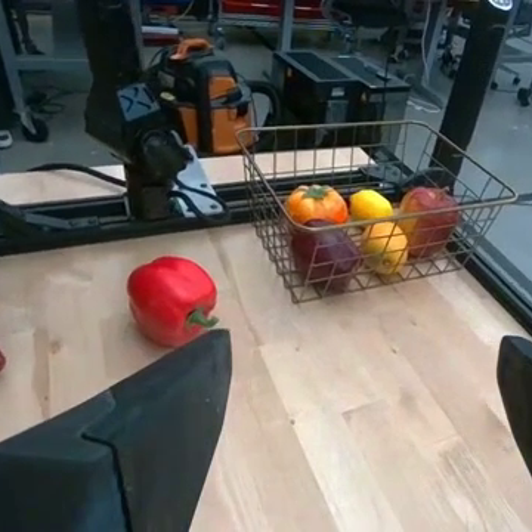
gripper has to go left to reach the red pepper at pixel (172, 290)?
yes

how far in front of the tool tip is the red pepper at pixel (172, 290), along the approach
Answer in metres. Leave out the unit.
0.305

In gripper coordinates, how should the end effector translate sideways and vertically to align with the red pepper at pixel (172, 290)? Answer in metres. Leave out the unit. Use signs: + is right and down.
(-0.151, 0.117)

